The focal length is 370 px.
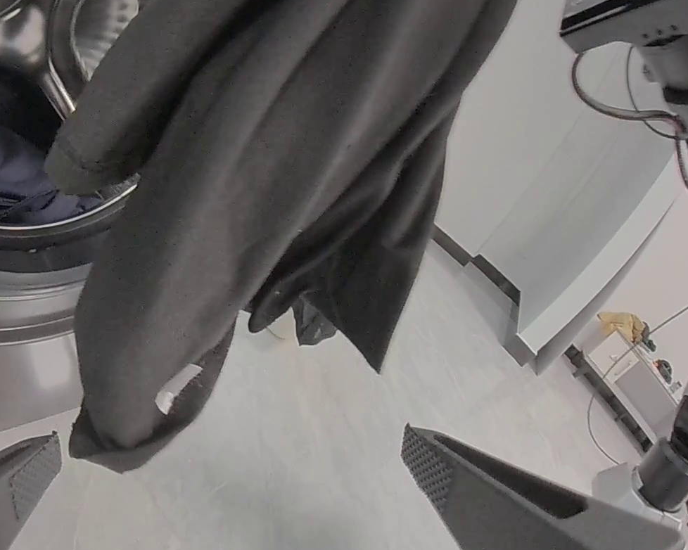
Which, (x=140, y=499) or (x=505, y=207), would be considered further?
(x=505, y=207)

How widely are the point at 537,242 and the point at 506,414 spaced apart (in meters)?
1.444

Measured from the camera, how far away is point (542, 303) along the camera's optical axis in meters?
1.912

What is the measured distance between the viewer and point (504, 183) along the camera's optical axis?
2.343 m

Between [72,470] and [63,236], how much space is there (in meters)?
0.355

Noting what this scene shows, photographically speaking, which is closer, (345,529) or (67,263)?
(67,263)

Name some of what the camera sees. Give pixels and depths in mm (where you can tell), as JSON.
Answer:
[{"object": "dark blue cloth", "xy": [8, 181], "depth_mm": 276}, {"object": "garment", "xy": [309, 69]}]

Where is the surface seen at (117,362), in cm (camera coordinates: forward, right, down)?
(10.0, -7.1, 3.0)

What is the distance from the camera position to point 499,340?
193.1 centimetres

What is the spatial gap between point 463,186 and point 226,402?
2202 millimetres

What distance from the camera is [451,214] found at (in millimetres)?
2509

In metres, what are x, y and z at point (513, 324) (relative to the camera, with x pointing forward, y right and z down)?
(2.084, 0.963, 0.278)

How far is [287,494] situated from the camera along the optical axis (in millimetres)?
604

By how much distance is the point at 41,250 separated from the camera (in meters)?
0.273

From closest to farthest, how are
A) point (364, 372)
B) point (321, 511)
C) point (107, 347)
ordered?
point (107, 347)
point (321, 511)
point (364, 372)

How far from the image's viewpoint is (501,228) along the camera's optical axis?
2.485 m

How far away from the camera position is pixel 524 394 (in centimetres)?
162.9

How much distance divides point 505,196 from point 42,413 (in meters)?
2.564
